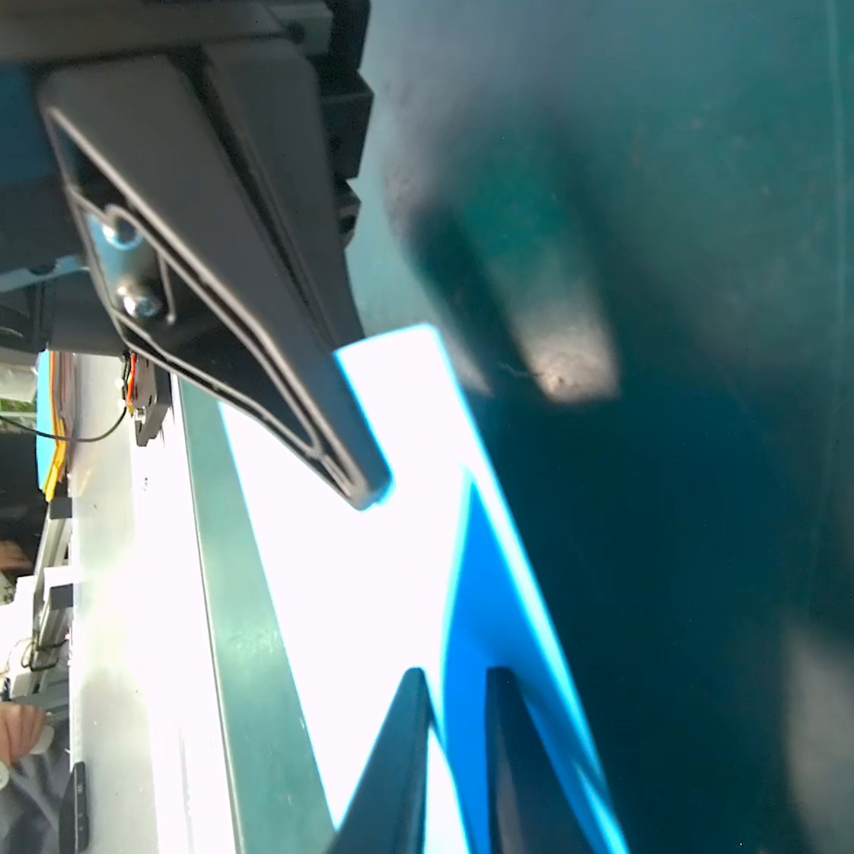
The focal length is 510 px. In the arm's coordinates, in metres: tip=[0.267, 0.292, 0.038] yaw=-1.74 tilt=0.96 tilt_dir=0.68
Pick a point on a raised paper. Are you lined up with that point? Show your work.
Raised paper: at (496, 583)
Going straight down, the gripper lands at: (446, 710)
Error right in the image ≈ 0.009 m
Error up in the image ≈ 0.022 m
Image right, in the arm's axes = (cos(yaw), sin(yaw)) = (cos(-1.74), sin(-1.74)) = (-0.168, -0.986)
Image up, in the arm's axes = (-sin(yaw), cos(yaw)) = (0.986, -0.168)
Move = error right × image right + error up × image up = 0.009 × (-0.168, -0.986) + 0.022 × (0.986, -0.168) = (0.020, -0.013) m
Goal = tip + move = (0.267, 0.292) + (0.020, -0.013) = (0.287, 0.279) m
Distance to move = √(0.020² + (-0.013)²) = 0.024 m
Lined up (within 0.02 m)? 0.024 ≥ 0.02, so no
